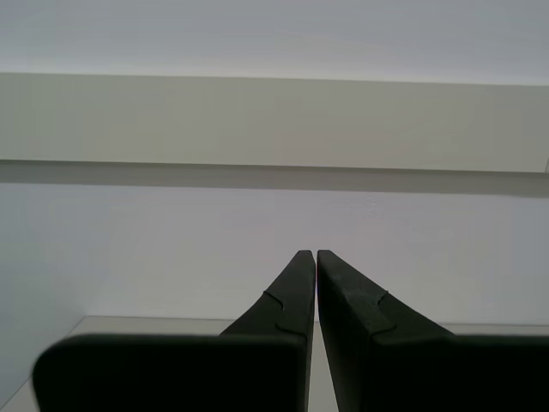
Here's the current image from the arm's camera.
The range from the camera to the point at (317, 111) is 45.5cm.
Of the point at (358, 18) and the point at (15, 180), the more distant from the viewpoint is the point at (15, 180).
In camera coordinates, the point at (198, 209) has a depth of 56.0cm.
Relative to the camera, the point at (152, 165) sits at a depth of 52.8cm.
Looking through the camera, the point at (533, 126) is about 48.0cm away.
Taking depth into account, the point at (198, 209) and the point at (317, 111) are 25.1cm apart.
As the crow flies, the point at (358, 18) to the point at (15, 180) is 57.7cm.
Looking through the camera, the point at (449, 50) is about 47.6cm away.
